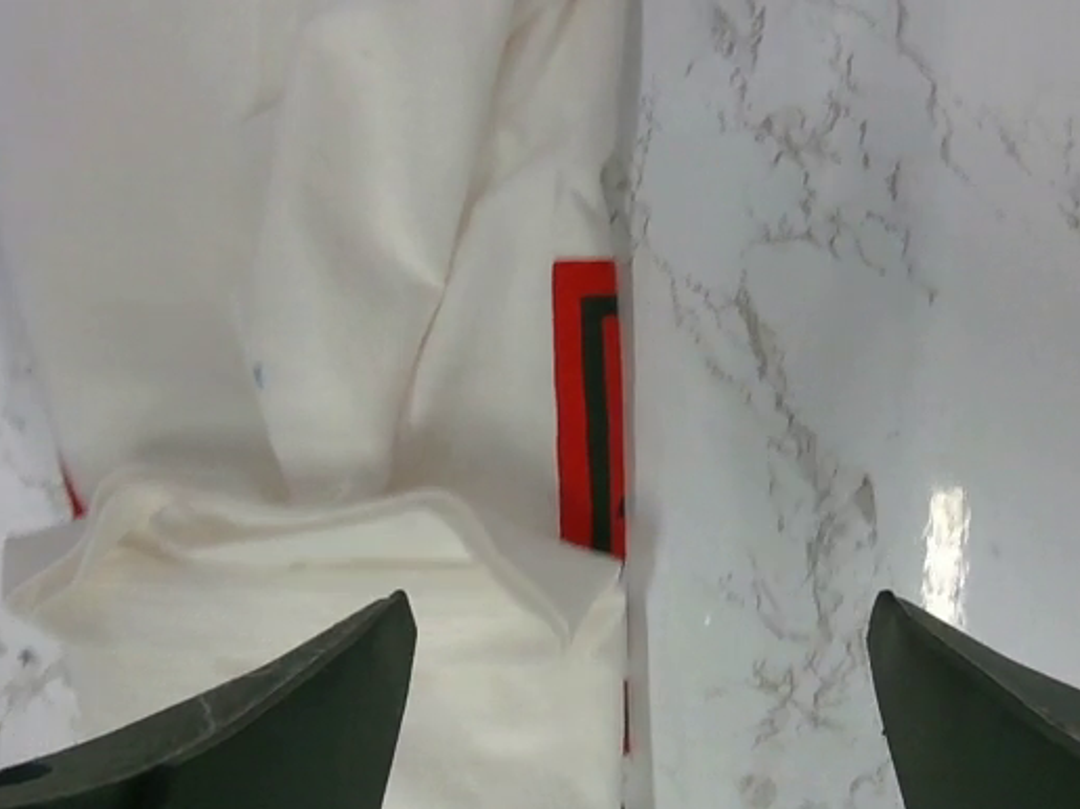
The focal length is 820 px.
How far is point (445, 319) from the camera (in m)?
0.27
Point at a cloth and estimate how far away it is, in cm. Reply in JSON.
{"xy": [305, 231], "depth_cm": 26.8}
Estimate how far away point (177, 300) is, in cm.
28.8
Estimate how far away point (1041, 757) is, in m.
0.09
